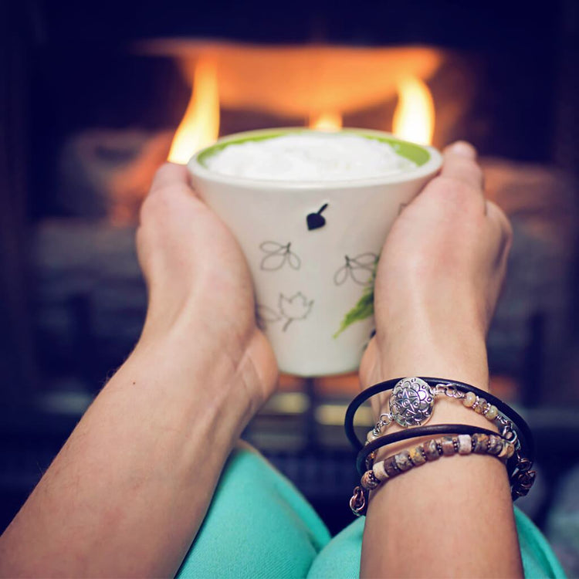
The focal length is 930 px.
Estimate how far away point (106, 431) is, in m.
0.347
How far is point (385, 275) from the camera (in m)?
0.402
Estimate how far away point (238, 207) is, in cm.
39.6
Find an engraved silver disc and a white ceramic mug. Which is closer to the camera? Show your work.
Engraved silver disc: at (411, 402), depth ≈ 34.5 cm
White ceramic mug: at (313, 249), depth ≈ 39.4 cm
Comparison: 34.5 < 39.4
Answer: engraved silver disc
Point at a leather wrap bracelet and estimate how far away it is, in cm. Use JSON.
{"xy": [502, 420], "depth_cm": 34.6}
